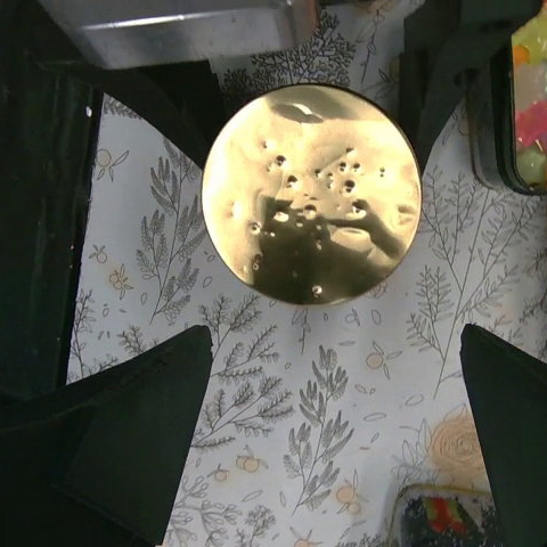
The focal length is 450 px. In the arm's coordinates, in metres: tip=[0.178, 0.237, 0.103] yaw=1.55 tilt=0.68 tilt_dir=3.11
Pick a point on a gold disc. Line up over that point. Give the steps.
Gold disc: at (312, 177)
Going straight down, the gripper lands at: (336, 315)
Gap right in the image ~ -0.009 m
Gap up in the image ~ 0.052 m
Image right, in the arm's axes = (cos(yaw), sin(yaw)) = (cos(1.55), sin(1.55)) = (0.021, 1.000)
Image up, in the arm's axes = (-sin(yaw), cos(yaw)) = (-1.000, 0.021)
Move = gap right * image right + gap up * image up = -0.009 * (0.021, 1.000) + 0.052 * (-1.000, 0.021) = (-0.052, -0.008) m
Goal = tip + move = (0.178, 0.237) + (-0.052, -0.008) = (0.126, 0.229) m
Distance to move = sqrt((-0.052)**2 + (-0.008)**2) = 0.053 m
Lined up before moving (within 0.02 m)? 0.053 >= 0.02, so no
